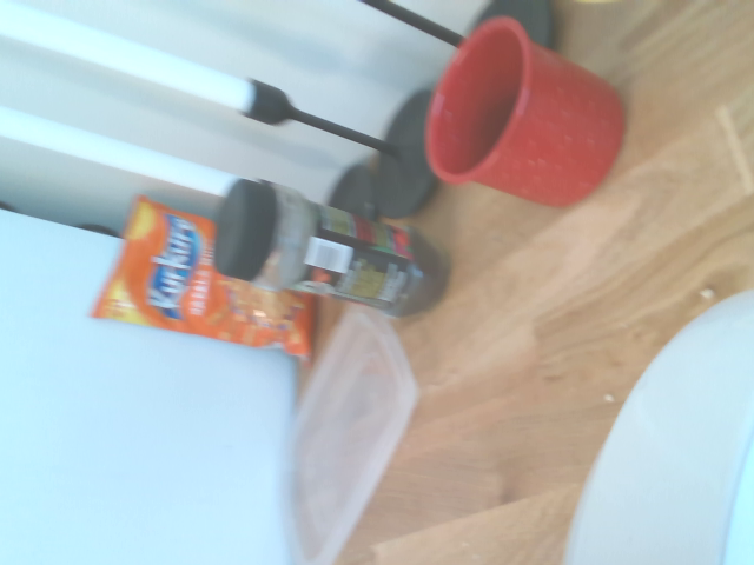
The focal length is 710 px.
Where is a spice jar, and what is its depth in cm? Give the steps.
Location: (324, 250)
Opposite edges: (215, 219), (442, 291)
Span in pixels = sqrt((442 - 215)^2 + (291 - 219)^2) = 238 px
True span ≈ 16.5 cm
Distance = focal length * true span / span in pixels = 710 * 16.5 / 238 = 49.2 cm
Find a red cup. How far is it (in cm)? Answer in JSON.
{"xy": [530, 112], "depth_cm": 35.5}
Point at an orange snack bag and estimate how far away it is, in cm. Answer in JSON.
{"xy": [193, 294], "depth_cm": 67.6}
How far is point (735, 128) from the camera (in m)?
0.335
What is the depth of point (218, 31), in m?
0.578
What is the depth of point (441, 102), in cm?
42.7
